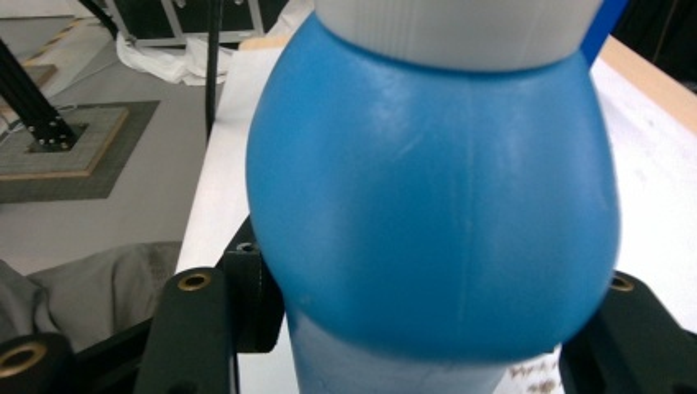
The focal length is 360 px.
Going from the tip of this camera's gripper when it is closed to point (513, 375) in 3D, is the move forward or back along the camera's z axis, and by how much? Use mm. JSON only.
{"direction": "forward", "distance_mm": 104}

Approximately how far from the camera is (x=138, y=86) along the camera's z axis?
172.7cm

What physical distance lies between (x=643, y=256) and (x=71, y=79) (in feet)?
7.558

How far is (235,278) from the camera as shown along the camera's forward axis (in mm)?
78

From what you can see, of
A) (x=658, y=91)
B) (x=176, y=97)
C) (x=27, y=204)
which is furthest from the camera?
(x=176, y=97)

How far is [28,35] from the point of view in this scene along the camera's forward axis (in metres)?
2.142

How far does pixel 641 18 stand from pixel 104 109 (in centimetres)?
215.0

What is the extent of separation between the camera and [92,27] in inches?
86.92

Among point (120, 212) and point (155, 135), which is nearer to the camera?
point (120, 212)

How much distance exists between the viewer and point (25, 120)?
1301mm

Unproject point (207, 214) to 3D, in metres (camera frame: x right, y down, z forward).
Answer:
(-0.122, 0.015, 0.311)

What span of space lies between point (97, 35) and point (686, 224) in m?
2.749

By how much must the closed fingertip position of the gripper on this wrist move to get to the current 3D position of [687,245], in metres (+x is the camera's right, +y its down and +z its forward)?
(0.256, 0.032, 0.164)

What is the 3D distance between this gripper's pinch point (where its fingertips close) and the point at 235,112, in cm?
35.0

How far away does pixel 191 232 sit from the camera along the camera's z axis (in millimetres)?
299

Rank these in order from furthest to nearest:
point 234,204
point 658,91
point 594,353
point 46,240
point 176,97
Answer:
point 176,97 > point 46,240 > point 658,91 > point 234,204 > point 594,353

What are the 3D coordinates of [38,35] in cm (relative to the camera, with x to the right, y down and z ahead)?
(-186.0, -97.2, 213.7)

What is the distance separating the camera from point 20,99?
1.247m

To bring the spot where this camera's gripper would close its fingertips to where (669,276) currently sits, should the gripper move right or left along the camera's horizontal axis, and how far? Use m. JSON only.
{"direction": "right", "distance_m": 0.226}

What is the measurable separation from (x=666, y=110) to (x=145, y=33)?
202.7 centimetres

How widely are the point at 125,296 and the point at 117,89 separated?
172.8cm

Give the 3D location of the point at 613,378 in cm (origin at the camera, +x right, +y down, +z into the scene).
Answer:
(4.2, 2.9, 5.6)

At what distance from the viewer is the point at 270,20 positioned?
1.686 meters

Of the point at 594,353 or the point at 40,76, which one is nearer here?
the point at 594,353

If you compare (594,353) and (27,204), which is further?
(27,204)

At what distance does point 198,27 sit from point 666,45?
2.029 meters

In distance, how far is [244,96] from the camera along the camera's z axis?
0.440 m
